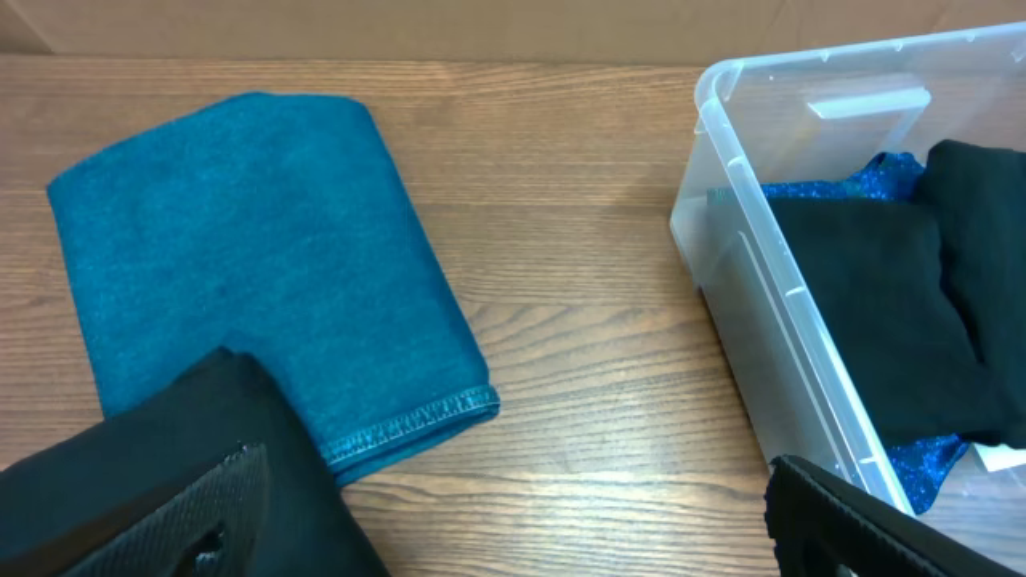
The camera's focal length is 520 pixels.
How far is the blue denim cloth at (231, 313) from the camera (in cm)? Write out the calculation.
Real size: about 22.5 cm
Edge pixels: (94, 373), (422, 231)
Size in the image = sqrt((422 - 94)^2 + (373 - 231)^2) = 357 px
Depth = focal length * real size / size in the image = 520 * 22.5 / 357 = 32.8 cm
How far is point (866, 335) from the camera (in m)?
0.29
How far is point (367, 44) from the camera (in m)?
0.49
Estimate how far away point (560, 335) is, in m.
0.38
